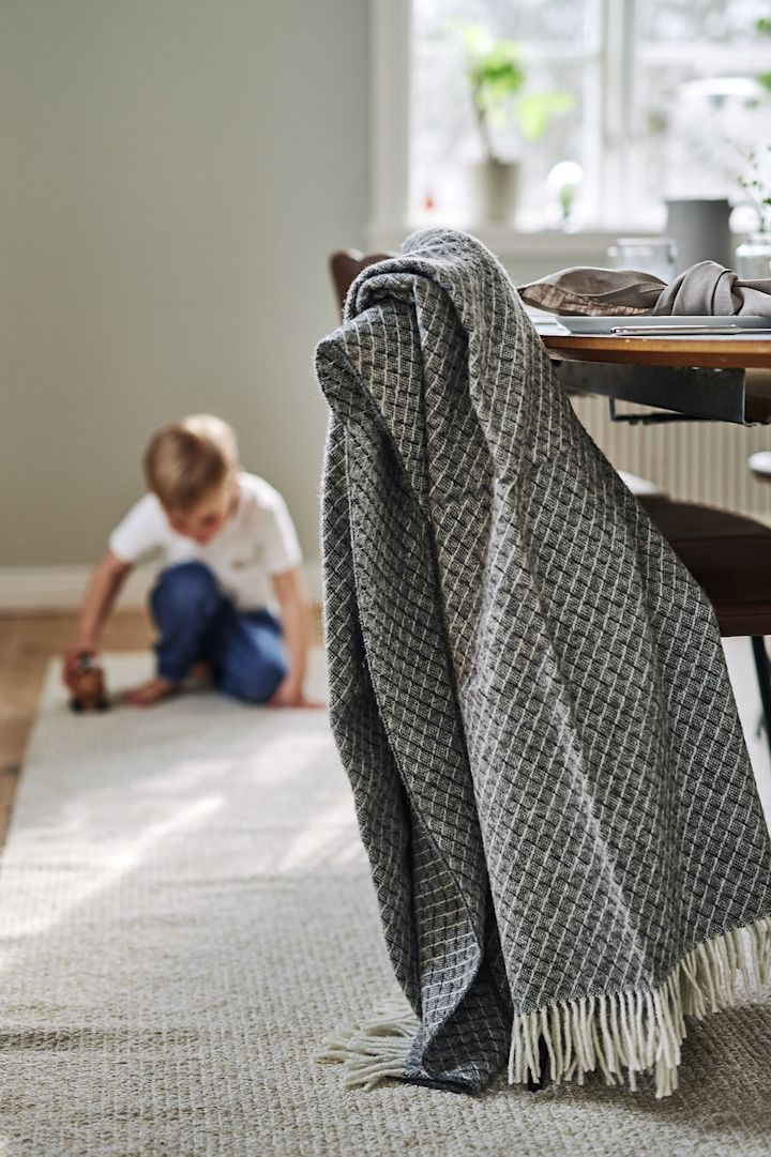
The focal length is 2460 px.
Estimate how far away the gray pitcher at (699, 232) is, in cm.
344.3
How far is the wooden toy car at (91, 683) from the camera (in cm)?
423.7
